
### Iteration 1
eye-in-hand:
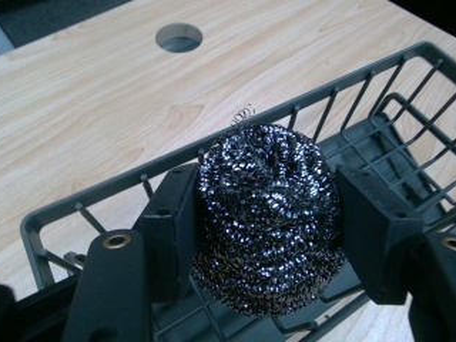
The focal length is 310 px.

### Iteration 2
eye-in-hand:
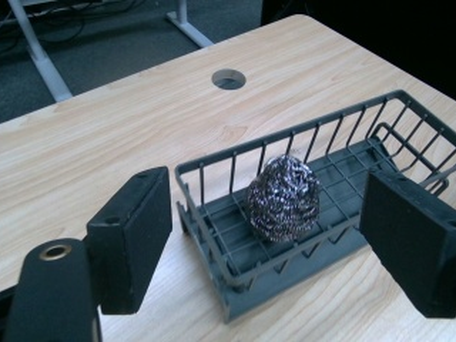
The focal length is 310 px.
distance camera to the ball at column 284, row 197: 8 inches
